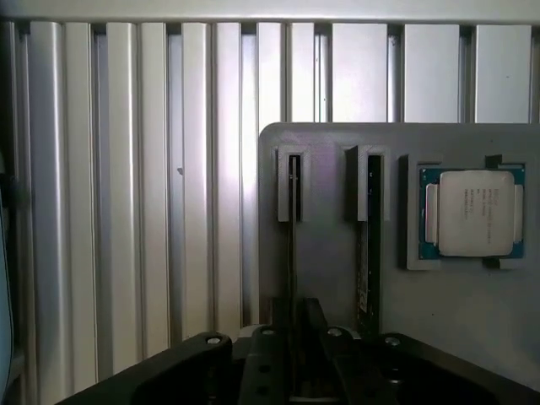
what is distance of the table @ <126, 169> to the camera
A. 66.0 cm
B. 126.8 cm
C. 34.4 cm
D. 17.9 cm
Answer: D. 17.9 cm
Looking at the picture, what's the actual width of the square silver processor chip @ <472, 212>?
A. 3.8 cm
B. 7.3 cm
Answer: A. 3.8 cm
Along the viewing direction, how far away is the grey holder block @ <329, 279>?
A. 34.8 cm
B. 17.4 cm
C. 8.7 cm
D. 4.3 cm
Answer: B. 17.4 cm
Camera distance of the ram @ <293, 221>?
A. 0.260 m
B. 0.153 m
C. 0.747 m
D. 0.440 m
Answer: B. 0.153 m
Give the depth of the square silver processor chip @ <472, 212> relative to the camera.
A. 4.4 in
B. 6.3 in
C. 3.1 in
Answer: B. 6.3 in
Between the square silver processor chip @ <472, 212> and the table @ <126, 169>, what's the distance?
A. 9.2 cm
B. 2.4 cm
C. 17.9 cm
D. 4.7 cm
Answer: C. 17.9 cm
